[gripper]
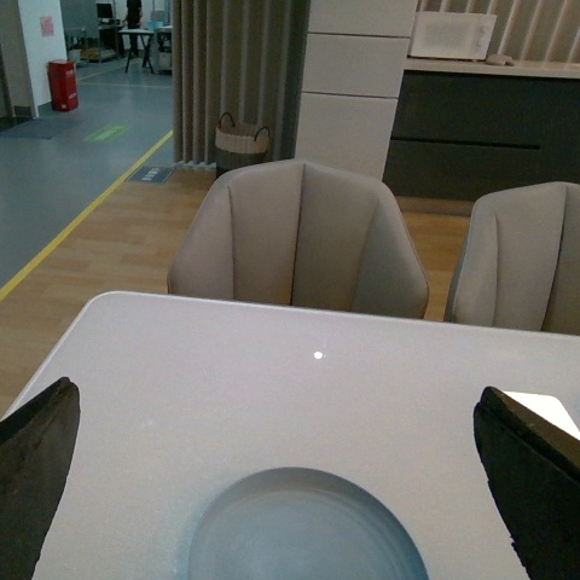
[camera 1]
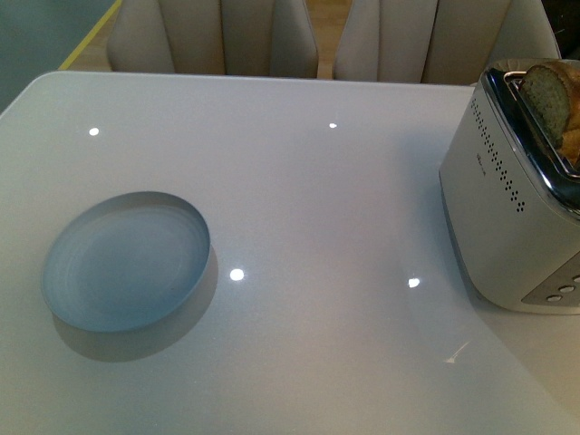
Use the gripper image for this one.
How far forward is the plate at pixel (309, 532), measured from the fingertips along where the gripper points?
I'd say 0.194 m.
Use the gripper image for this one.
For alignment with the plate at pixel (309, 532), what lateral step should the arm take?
Should be 0.065 m right.
